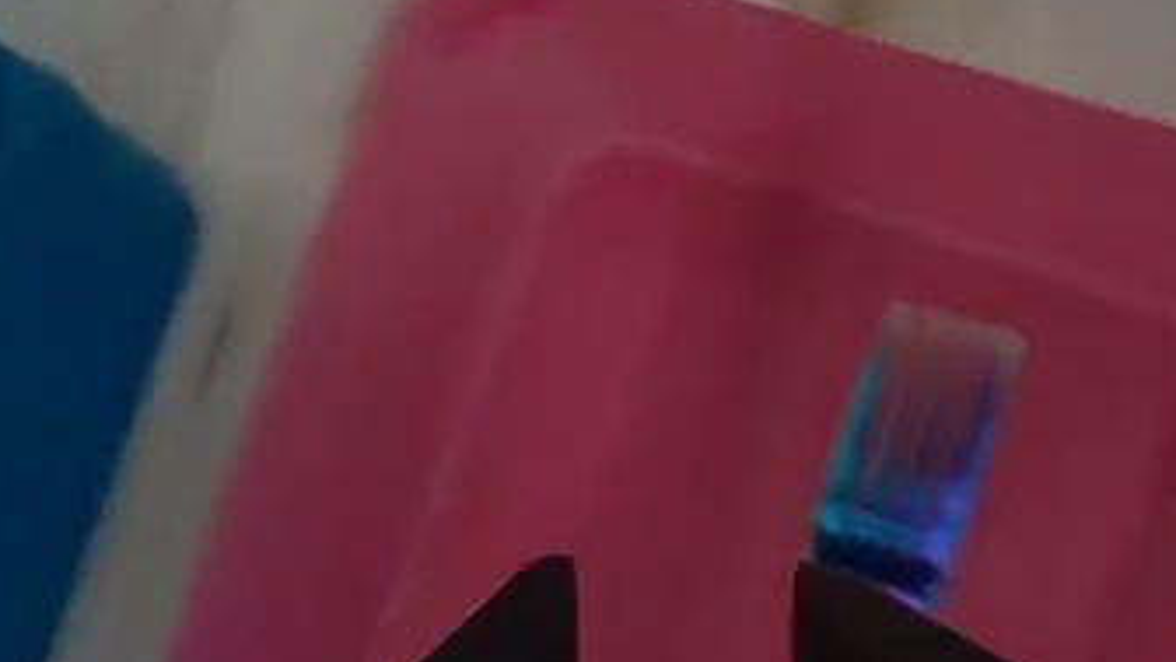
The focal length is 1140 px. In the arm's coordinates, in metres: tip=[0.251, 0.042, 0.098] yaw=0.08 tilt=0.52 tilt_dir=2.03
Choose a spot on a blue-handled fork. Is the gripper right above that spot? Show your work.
Blue-handled fork: at (915, 439)
Going straight down, the gripper lands at: (787, 602)
Gap right in the image ≈ 0.024 m
Gap up in the image ≈ 0.030 m
Image right, in the arm's axes = (cos(yaw), sin(yaw)) = (cos(0.08), sin(0.08)) = (0.997, 0.080)
Image up, in the arm's axes = (-sin(yaw), cos(yaw)) = (-0.080, 0.997)
Move = gap right × image right + gap up × image up = 0.024 × (0.997, 0.080) + 0.030 × (-0.080, 0.997) = (0.022, 0.032) m
Target = tip + move = (0.251, 0.042) + (0.022, 0.032) = (0.273, 0.074) m
Length of the move = √(0.022² + 0.032²) = 0.039 m
Lined up (within 0.02 m)? 0.039 ≥ 0.02, so no
